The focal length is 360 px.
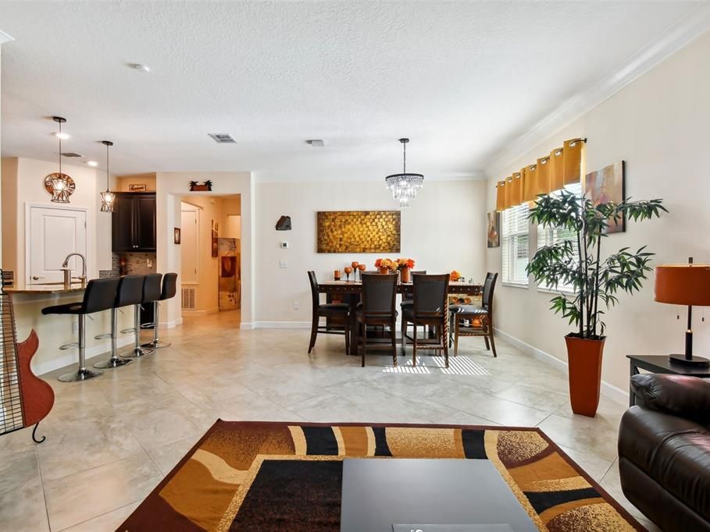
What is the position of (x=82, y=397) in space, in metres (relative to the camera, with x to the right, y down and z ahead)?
(-2.30, 1.11, 2.98)

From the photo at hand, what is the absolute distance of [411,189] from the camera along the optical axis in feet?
14.8

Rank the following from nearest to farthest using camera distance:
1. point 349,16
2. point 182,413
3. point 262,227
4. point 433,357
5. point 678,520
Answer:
point 678,520
point 349,16
point 182,413
point 433,357
point 262,227

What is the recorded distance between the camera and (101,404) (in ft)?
9.30

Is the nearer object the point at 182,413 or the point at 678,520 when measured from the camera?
the point at 678,520

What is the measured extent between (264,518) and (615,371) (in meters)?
2.93

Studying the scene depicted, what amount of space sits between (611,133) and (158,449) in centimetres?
409

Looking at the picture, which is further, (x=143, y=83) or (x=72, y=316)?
(x=72, y=316)

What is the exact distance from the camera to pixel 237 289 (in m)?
8.81

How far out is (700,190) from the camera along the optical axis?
223 cm

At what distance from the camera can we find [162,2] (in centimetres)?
209

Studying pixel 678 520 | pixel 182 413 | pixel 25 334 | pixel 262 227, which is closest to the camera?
pixel 678 520

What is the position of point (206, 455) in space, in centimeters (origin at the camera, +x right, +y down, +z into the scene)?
(-87, 111, 208)

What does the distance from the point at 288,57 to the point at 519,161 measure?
343 centimetres

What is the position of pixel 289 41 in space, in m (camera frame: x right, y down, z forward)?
(-0.46, -1.56, 2.47)

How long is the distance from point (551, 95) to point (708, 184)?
5.10 feet

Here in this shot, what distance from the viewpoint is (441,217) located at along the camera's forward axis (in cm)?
620

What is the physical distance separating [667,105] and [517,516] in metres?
2.81

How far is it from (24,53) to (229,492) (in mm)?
3325

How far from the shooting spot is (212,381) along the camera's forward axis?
11.1 feet

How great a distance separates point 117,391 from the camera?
313 centimetres

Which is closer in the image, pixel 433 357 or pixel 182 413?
pixel 182 413

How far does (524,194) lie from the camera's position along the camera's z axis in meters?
4.41
